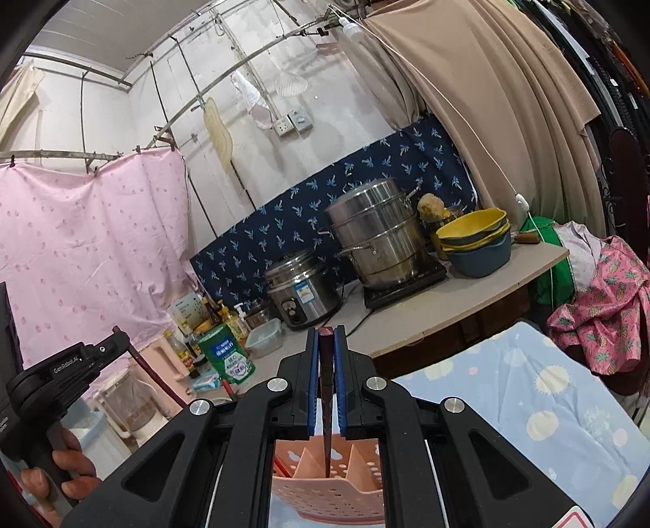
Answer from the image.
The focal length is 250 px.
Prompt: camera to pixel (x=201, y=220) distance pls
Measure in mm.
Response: 1294 mm

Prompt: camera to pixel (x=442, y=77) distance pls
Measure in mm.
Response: 716 mm

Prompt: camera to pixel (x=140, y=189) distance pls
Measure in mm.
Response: 949 mm

